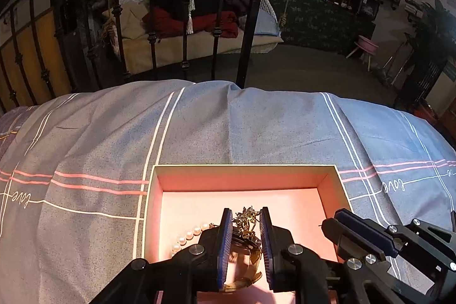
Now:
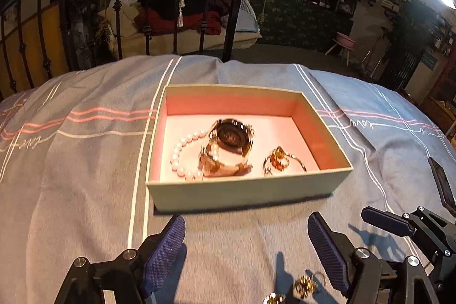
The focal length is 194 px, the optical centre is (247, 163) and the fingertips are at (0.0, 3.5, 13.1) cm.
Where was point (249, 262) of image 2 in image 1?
out of view
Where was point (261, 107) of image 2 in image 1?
[280, 182]
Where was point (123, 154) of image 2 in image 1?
[115, 247]
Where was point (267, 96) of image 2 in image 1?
[289, 171]
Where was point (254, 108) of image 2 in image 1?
[271, 184]
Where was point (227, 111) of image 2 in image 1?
[236, 189]
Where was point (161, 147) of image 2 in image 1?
[157, 242]
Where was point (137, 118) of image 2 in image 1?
[128, 192]
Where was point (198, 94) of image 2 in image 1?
[198, 173]
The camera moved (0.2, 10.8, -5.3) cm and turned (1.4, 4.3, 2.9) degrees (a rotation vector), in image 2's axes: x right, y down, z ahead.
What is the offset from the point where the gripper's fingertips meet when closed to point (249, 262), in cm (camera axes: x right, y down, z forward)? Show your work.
Match in image 1: out of view, so can't triangulate
Depth by eye ~ 14.8 cm
Right of the camera ~ 0.2 cm
Down from the camera ~ 8.3 cm
From the fingertips = (right, down, depth) - fingertips = (0.2, 8.3, 14.8) - (0.0, 3.5, 13.1) = (0.2, 4.8, 1.7) cm
Between the fingers? no
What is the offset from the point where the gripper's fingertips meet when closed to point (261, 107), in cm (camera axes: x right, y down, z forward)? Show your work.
Match in image 1: (280, 182)
Lens distortion: small
With the camera's turn undone = (280, 182) rotated by (-1.4, -4.3, -2.9) degrees = (266, 185)
Disparity in y = 185 - 107 = 78 px
Pixels from centre = 185 - 163 = 22 px
Depth = (focal length * move down - pixels from centre * move ahead) / disparity = (194 * 10.8 - 22 * (-5.3)) / 78 = (2095.2 - (-116.6)) / 78 = 2211.8 / 78 = 28.4 cm
Right of the camera ~ 2.2 cm
Down from the camera ~ -8.5 cm
From the fingertips = (right, down, depth) - fingertips = (2.2, -8.5, 28.4) - (0.0, 3.5, 13.1) = (2.2, -12.0, 15.3) cm
Between the fingers? no
